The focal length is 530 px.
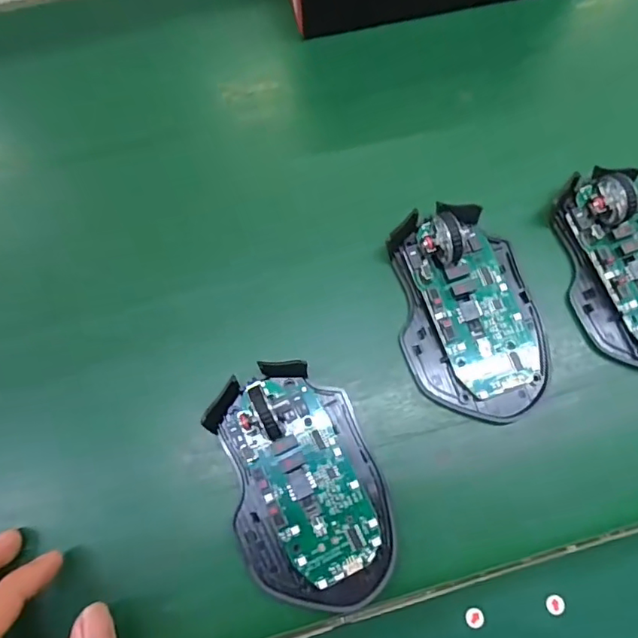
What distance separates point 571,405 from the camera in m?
0.27

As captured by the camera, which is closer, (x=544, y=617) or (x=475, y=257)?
(x=544, y=617)

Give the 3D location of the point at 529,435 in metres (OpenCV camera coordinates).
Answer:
(0.107, 0.059, 0.270)

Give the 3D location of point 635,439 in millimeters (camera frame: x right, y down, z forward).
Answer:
(163, 62, 273)

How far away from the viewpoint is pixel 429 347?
28.1 cm

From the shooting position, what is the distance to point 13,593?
0.22 meters

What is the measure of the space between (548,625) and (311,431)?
0.459 feet

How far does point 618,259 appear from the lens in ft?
0.93

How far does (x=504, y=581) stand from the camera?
0.825 feet

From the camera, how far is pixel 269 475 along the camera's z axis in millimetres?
255

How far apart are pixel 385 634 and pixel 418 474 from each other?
0.07 meters

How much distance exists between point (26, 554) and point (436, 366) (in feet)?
0.72

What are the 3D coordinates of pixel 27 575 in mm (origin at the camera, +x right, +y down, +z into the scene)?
(-124, 109, 225)

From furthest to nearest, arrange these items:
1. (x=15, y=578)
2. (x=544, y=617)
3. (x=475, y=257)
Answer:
1. (x=475, y=257)
2. (x=544, y=617)
3. (x=15, y=578)

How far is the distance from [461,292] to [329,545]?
14.4 cm

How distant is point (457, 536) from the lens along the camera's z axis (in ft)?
0.85

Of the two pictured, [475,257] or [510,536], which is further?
[475,257]

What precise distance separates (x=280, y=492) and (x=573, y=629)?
5.82 inches

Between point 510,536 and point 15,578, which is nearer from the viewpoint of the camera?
point 15,578

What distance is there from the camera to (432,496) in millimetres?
264

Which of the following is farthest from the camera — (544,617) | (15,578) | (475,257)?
(475,257)

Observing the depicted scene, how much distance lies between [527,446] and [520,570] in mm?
59

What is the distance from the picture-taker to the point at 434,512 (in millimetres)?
261
